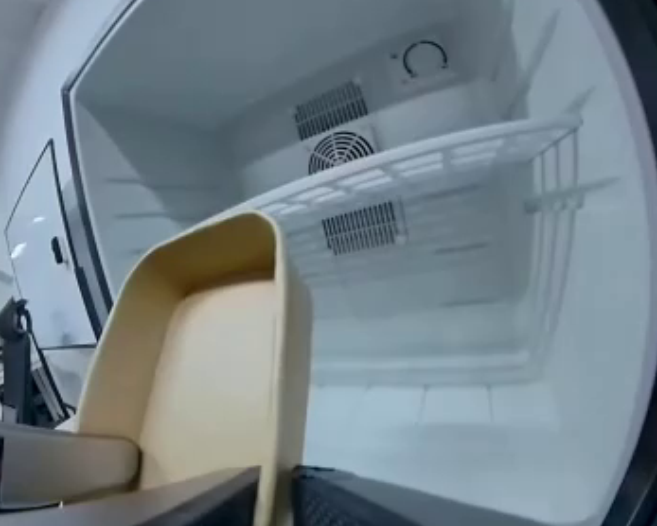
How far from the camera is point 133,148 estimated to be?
10.85 inches

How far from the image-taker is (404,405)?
0.882ft

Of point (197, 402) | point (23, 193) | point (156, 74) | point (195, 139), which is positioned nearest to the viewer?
point (197, 402)

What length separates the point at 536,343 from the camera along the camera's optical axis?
272 millimetres

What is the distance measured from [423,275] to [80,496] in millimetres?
351

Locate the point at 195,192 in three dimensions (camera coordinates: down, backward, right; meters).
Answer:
(-0.097, -0.349, -0.167)

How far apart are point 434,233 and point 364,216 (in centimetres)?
8.0

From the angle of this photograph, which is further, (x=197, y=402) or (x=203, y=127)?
(x=203, y=127)

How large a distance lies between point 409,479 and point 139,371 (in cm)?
20.8

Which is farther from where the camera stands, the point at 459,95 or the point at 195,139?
the point at 195,139

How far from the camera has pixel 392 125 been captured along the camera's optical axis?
0.315 m

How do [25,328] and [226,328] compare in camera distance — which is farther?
[25,328]

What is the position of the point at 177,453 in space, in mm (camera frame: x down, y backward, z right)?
(97, -112, -77)

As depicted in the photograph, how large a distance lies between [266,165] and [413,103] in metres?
0.193

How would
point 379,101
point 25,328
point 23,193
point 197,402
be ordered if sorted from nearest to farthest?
point 197,402, point 379,101, point 25,328, point 23,193

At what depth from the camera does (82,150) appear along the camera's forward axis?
223 mm

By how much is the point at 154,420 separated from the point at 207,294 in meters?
0.081

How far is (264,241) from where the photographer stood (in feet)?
0.482

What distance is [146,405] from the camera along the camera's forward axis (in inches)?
5.01

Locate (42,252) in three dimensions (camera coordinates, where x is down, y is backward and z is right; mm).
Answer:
(-132, -1014, -1379)

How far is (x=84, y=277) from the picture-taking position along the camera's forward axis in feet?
2.916

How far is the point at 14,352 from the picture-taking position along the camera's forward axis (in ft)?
2.393

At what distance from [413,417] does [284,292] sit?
0.218 meters
